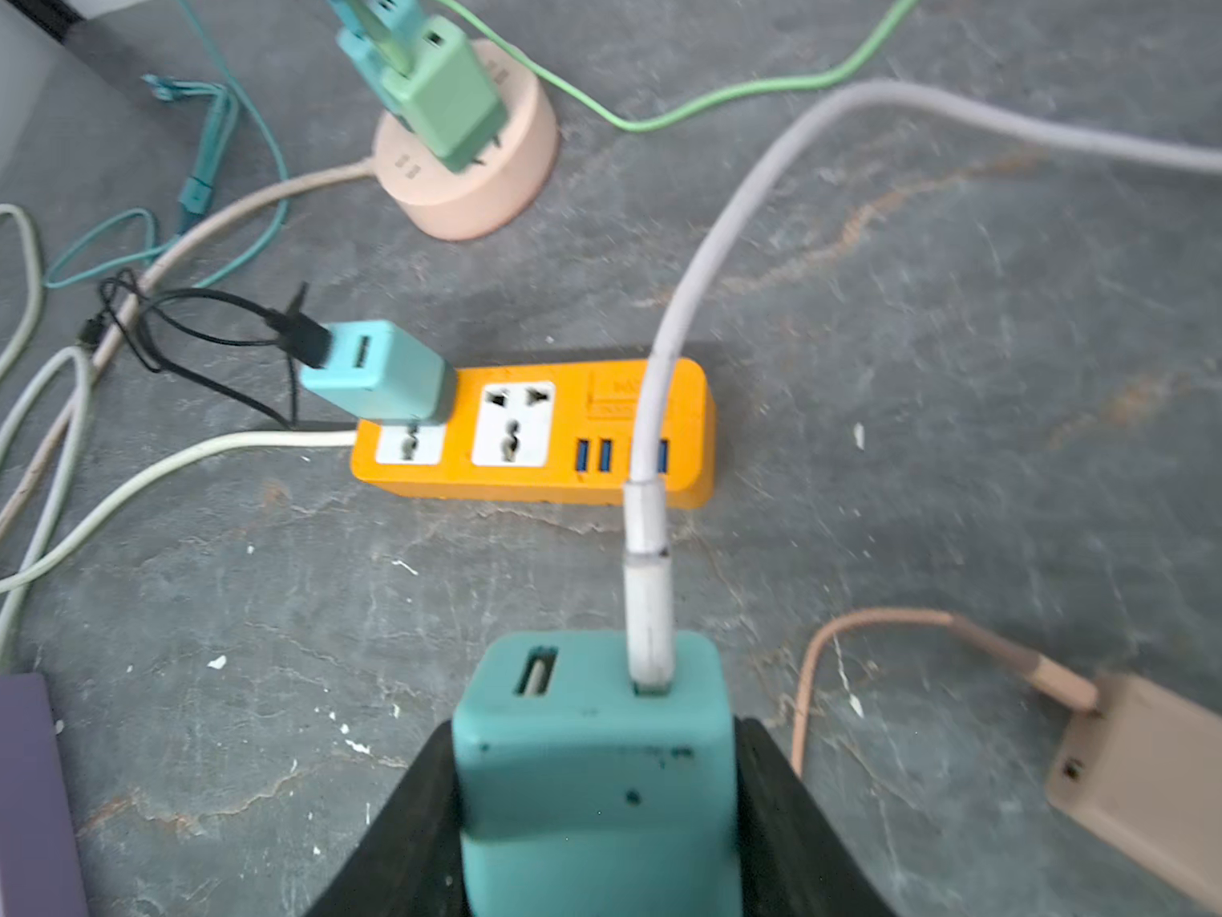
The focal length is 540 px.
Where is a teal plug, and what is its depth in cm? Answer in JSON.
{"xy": [381, 377], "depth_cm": 19.6}
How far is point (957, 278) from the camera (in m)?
0.21
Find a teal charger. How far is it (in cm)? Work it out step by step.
Pixel: (594, 772)
Opposite edges: (458, 780), (735, 776)
Apparent size = sqrt((735 - 458)^2 + (780 - 776)^2) = 277 px
True size: about 3.8 cm
Distance from the camera = focal length * true size / apparent size = 540 * 3.8 / 277 = 7.4 cm
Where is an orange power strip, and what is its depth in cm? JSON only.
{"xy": [530, 440], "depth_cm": 21.8}
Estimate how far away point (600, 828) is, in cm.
7.5
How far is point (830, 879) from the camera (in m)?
0.06
